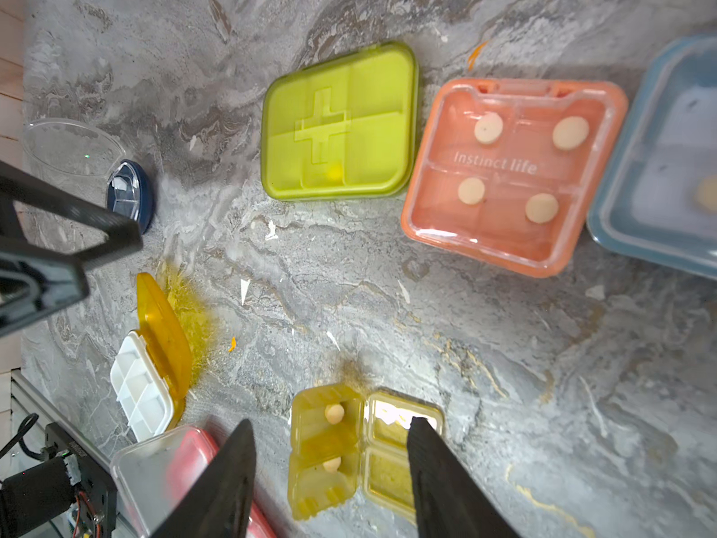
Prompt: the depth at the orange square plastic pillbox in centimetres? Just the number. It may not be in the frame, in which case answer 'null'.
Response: 12.9

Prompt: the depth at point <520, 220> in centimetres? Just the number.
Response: 12.9

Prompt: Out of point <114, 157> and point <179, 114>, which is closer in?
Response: point <179, 114>

